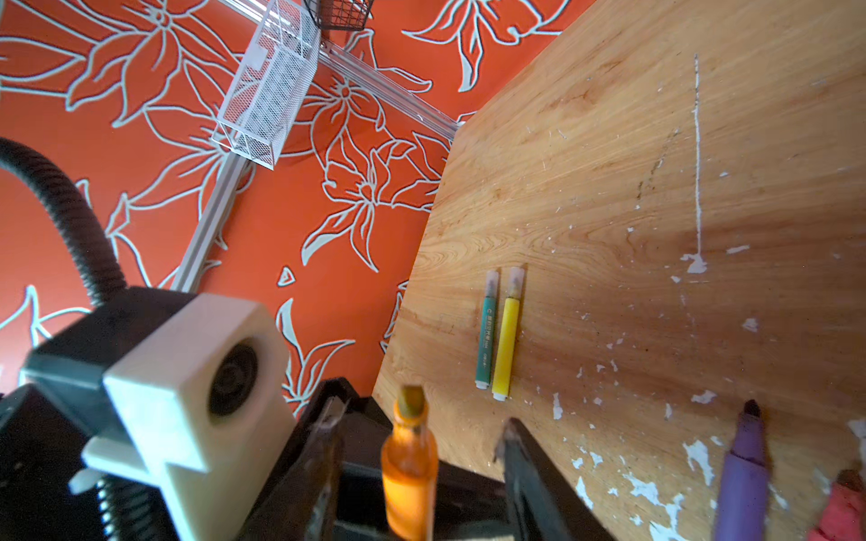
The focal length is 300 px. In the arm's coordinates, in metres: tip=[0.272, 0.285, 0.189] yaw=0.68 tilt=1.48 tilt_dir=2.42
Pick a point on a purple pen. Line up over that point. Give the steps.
Purple pen: pixel (741, 510)
Spot straight below the gripper: (419, 434)
Offset right in the image ≈ 0.007 m
Offset up in the image ≈ -0.001 m
Image right, in the arm's axes = (cos(yaw), sin(yaw)) = (cos(0.68), sin(0.68)) = (0.778, 0.629)
Image up, in the arm's axes = (-sin(yaw), cos(yaw)) = (-0.629, 0.778)
Move = offset right * image right + offset up * image up = 0.007 * (0.778, 0.629) + (-0.001) * (-0.629, 0.778) = (0.006, 0.004) m
Target = tip + move = (0.272, 0.285) + (0.006, 0.004) = (0.278, 0.289) m
Distance to move = sqrt(0.006^2 + 0.004^2) = 0.007 m
Already lined up (within 0.02 m)? 0.007 < 0.02, so yes
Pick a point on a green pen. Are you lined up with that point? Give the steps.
Green pen: pixel (488, 312)
Spot straight below the gripper: (419, 434)
Offset right in the image ≈ -0.114 m, after correcting for the viewing angle (in raw pixels, the point is right of the landing spot)
Offset up in the image ≈ 0.212 m
Image right, in the arm's axes = (cos(yaw), sin(yaw)) = (cos(0.68), sin(0.68)) = (0.778, 0.629)
Image up, in the arm's axes = (-sin(yaw), cos(yaw)) = (-0.629, 0.778)
Move = offset right * image right + offset up * image up = -0.114 * (0.778, 0.629) + 0.212 * (-0.629, 0.778) = (-0.222, 0.093) m
Target = tip + move = (0.272, 0.285) + (-0.222, 0.093) = (0.050, 0.378) m
Distance to move = sqrt((-0.222)^2 + 0.093^2) = 0.241 m
Lined up (within 0.02 m)? 0.241 >= 0.02, so no
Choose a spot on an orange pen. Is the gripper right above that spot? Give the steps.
Orange pen: pixel (410, 455)
Spot straight below the gripper: (419, 434)
Offset right in the image ≈ 0.010 m, after correcting for the viewing angle (in raw pixels, the point is left of the landing spot)
Offset up in the image ≈ -0.011 m
Image right, in the arm's axes = (cos(yaw), sin(yaw)) = (cos(0.68), sin(0.68)) = (0.778, 0.629)
Image up, in the arm's axes = (-sin(yaw), cos(yaw)) = (-0.629, 0.778)
Move = offset right * image right + offset up * image up = 0.010 * (0.778, 0.629) + (-0.011) * (-0.629, 0.778) = (0.015, -0.002) m
Target = tip + move = (0.272, 0.285) + (0.015, -0.002) = (0.287, 0.283) m
Distance to move = sqrt(0.015^2 + (-0.002)^2) = 0.015 m
Lined up (within 0.02 m)? 0.015 < 0.02, so yes
